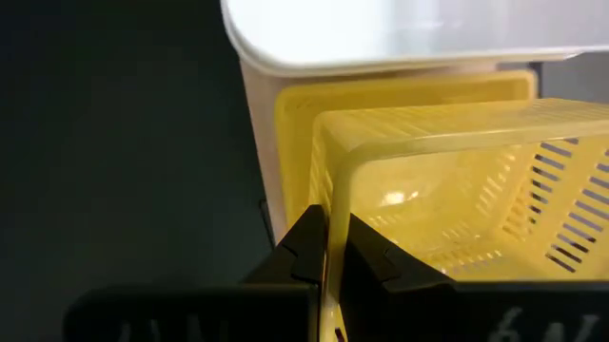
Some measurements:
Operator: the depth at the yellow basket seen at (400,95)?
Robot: approximately 6.5 inches
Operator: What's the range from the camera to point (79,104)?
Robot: approximately 12.5 inches
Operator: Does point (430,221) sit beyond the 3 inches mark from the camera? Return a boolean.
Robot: true
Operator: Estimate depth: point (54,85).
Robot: approximately 12.2 inches
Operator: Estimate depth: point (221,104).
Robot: approximately 13.7 inches
